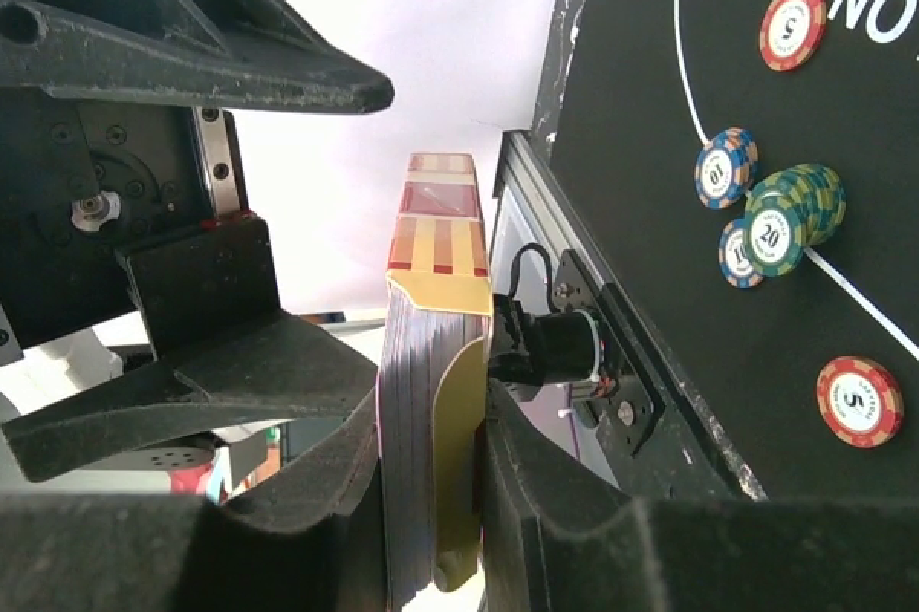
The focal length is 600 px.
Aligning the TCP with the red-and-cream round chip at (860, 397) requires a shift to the right.
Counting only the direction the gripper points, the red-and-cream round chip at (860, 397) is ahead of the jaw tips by 62 millimetres.
